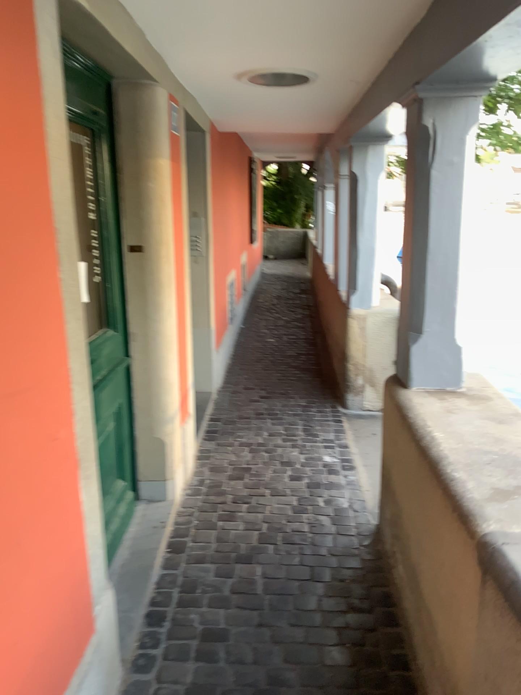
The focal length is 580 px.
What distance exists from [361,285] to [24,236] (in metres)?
3.06

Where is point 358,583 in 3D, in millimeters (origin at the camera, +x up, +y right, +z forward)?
(-943, 382, 2279)

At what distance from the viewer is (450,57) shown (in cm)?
167

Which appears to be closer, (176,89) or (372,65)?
(372,65)

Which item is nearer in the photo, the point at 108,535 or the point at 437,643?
the point at 437,643

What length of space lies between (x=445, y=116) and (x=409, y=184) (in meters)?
0.26

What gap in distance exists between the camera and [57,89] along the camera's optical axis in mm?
1314

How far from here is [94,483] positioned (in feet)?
5.14

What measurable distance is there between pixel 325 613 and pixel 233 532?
65 cm

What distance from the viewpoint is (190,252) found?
13.4 feet

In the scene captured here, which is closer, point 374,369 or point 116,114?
point 116,114

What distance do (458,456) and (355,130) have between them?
274 centimetres

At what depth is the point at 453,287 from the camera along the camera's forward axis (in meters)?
2.22

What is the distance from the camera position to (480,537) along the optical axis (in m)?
1.28

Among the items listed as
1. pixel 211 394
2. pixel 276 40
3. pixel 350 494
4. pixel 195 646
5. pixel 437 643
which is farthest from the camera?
pixel 211 394

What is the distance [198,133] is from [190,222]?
0.64 metres

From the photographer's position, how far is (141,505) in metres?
2.77

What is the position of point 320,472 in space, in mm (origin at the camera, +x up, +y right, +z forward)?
(-717, 331, 3252)

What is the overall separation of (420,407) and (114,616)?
1.25m

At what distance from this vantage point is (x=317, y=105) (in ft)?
11.4

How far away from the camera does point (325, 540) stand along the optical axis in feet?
8.45

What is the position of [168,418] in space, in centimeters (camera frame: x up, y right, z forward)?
(-37, -48, 295)

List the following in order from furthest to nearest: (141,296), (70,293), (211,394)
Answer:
(211,394), (141,296), (70,293)
